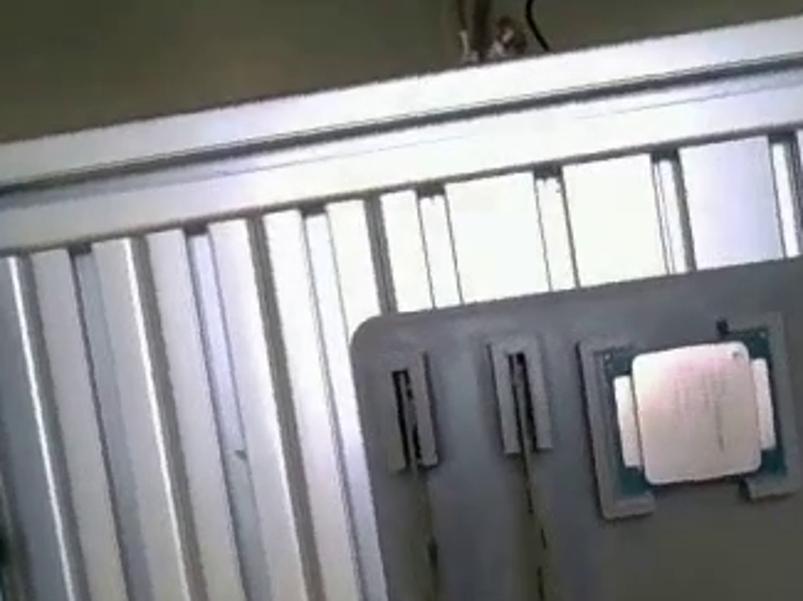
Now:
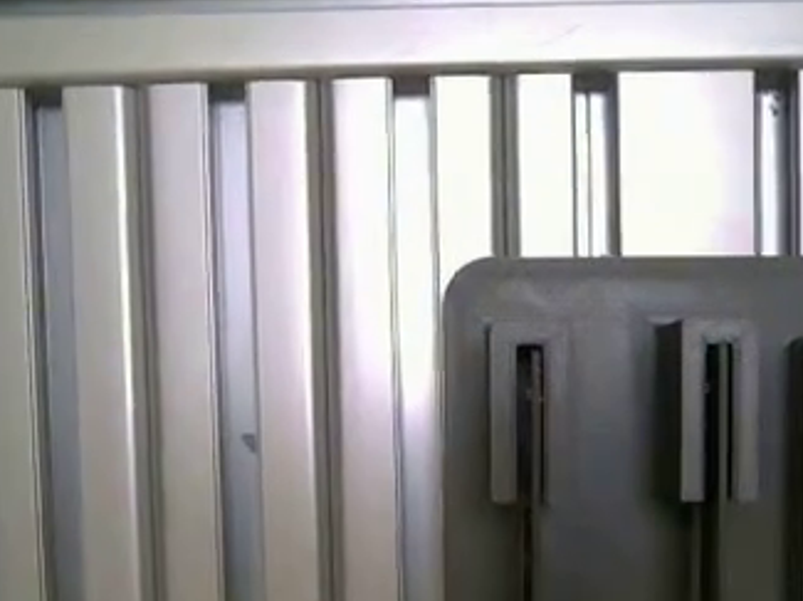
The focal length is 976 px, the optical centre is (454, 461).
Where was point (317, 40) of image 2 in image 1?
[247, 191]
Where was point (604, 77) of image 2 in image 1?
[437, 188]
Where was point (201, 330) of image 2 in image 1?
[200, 388]
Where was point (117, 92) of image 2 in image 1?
[126, 242]
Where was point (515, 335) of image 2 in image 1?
[395, 364]
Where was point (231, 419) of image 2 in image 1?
[226, 442]
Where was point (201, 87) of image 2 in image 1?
[179, 232]
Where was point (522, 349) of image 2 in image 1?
[395, 374]
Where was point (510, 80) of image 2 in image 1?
[376, 199]
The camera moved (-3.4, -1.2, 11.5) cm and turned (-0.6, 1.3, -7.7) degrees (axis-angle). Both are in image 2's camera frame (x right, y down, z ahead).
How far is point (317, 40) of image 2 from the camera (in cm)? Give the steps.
Match in image 1: (247, 191)
Lens distortion: small
With the camera's turn undone = (247, 191) rotated by (0.6, -1.3, 7.7) degrees = (262, 152)
Shift in y = 152 - 40 = 112 px
Pixels from centre = 152 - 461 = -309 px
Depth = (focal length * move down - pixels from centre * move ahead) / shift = (976 * (-1.2) - (-309) * 11.5) / 112 = (-1171.2 - (-3553.5)) / 112 = 2382.3 / 112 = 21.3 cm
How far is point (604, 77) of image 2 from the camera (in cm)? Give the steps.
Match in image 1: (437, 188)
Lens distortion: small
With the camera's turn undone = (437, 188) rotated by (0.6, -1.3, 7.7) degrees = (452, 176)
Shift in x = 452 - 604 = -152 px
Pixels from centre = 452 - 454 = -2 px
Depth = (focal length * move right - pixels from centre * move ahead) / shift = (976 * (-3.4) - (-2) * 11.5) / (-152) = (-3318.4 - (-23)) / (-152) = -3295.4 / (-152) = 21.7 cm
